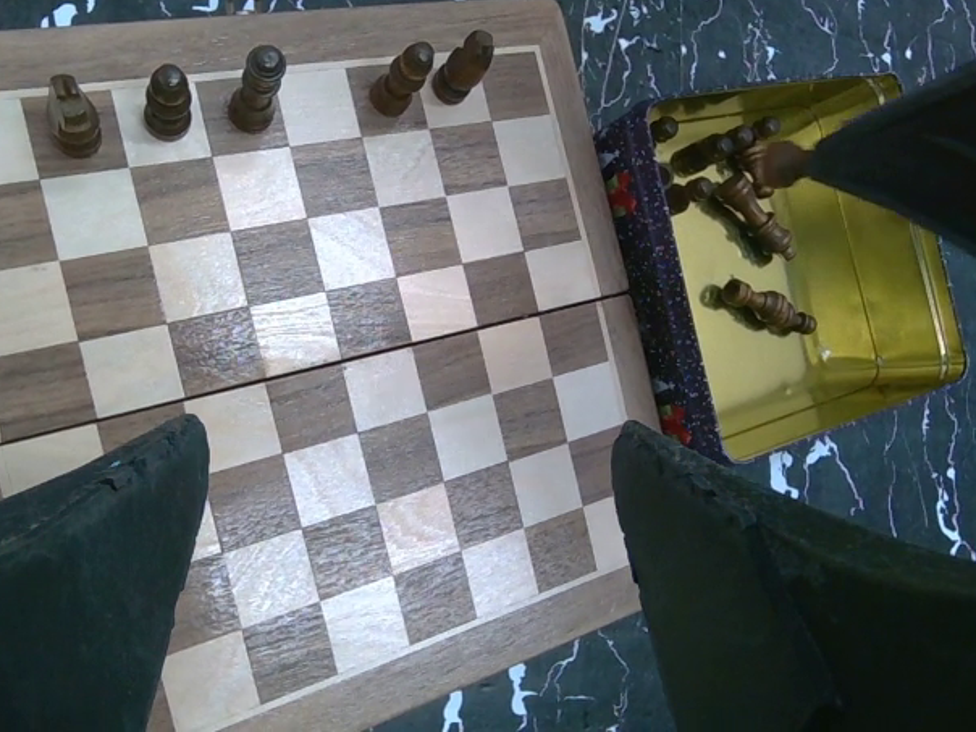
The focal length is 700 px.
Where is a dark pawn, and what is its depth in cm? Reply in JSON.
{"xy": [252, 97], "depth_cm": 25.0}
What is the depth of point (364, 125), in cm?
29.0
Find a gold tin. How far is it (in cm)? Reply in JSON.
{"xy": [795, 383], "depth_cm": 38.7}
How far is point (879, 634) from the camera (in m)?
0.063
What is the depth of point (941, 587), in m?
0.060
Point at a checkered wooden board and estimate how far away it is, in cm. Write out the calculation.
Pixel: (409, 485)
Endpoints: (264, 383), (337, 678)
Apparent size = √((337 − 264)² + (678 − 383)²) = 304 px
True size ≈ 11.9 cm
Distance = focal length × true size / apparent size = 700 × 11.9 / 304 = 27.4 cm
